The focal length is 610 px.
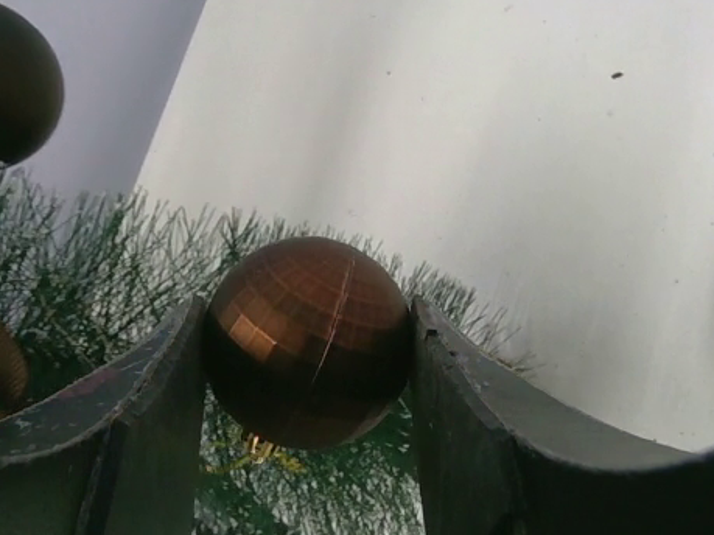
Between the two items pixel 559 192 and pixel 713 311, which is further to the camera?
pixel 559 192

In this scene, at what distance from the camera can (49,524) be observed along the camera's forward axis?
55 millimetres

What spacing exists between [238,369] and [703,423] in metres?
0.259

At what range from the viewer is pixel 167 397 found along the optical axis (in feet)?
0.310

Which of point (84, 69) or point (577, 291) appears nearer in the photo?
point (577, 291)

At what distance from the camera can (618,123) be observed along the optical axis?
350 millimetres

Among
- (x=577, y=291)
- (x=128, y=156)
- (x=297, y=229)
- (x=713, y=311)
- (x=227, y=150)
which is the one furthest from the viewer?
(x=128, y=156)

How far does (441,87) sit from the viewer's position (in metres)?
0.429

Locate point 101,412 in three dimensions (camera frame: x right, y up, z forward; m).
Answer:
(-0.034, -0.020, 0.081)

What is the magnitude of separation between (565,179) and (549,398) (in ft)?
0.963

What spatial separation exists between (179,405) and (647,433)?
275mm

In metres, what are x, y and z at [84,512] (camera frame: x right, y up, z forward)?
(-0.027, -0.024, 0.061)

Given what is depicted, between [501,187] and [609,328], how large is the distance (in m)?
0.108

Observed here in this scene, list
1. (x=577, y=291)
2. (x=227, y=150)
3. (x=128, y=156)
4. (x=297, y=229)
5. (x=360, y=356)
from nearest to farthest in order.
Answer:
1. (x=360, y=356)
2. (x=577, y=291)
3. (x=297, y=229)
4. (x=227, y=150)
5. (x=128, y=156)

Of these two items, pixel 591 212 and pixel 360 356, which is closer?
pixel 360 356

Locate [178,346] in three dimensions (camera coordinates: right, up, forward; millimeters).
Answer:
(-32, -14, 110)

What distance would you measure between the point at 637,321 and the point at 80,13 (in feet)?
1.979

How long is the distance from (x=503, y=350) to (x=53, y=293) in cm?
25.8

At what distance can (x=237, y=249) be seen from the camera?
20.2 cm

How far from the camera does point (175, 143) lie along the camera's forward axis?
0.609 m

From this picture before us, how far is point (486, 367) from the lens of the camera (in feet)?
0.339

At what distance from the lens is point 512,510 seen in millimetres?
67

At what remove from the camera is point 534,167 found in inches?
14.74
